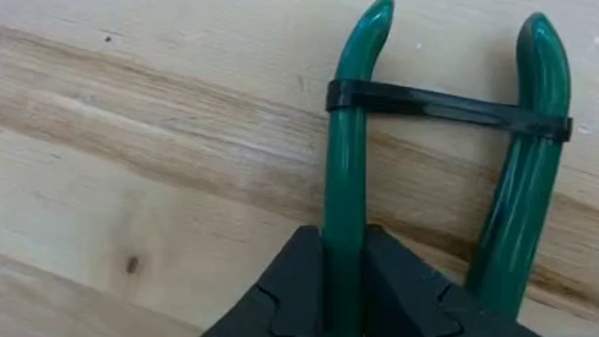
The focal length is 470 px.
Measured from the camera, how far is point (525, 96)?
0.099 meters

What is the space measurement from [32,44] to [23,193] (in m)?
0.037

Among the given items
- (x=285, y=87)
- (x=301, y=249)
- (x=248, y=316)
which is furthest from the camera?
(x=285, y=87)

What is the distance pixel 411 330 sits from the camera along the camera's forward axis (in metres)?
0.070

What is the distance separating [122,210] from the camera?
0.383 ft

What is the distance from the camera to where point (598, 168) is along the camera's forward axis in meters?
0.106

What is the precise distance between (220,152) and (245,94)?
0.015m

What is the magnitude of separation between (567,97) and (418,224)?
1.62 inches

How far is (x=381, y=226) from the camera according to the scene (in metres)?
0.111

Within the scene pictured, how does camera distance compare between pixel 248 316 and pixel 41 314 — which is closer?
pixel 248 316

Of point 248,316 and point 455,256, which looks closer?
point 248,316

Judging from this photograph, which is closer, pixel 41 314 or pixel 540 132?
pixel 540 132

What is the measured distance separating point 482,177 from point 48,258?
4.27 inches

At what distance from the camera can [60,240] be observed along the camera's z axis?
0.390 ft

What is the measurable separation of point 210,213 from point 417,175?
0.050 meters

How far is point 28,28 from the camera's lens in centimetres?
11.6

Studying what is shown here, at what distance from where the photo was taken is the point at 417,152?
0.109 meters

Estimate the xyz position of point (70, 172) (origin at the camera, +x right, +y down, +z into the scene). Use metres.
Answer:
(-0.057, 0.001, 0.117)

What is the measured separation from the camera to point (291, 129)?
0.112 metres

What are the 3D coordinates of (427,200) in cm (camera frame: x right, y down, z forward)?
(3.0, 0.7, 11.0)

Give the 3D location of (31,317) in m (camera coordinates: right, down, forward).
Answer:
(-0.069, 0.038, 0.121)

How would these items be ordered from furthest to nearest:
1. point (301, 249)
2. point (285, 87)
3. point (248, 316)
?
point (285, 87)
point (301, 249)
point (248, 316)

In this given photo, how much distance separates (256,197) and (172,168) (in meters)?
0.022
